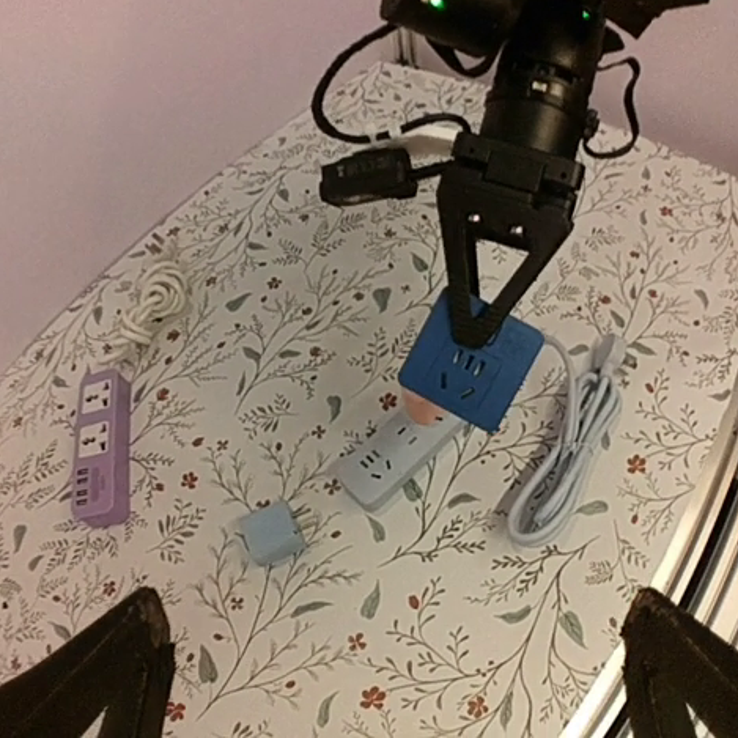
**How far is it, along the gripper's heading, from the fingertips to the dark-blue plastic cube adapter (millimeters)?**
178 mm

**Please report the left/right offset of the dark-blue plastic cube adapter from the gripper. [millimeters]**
35 mm right

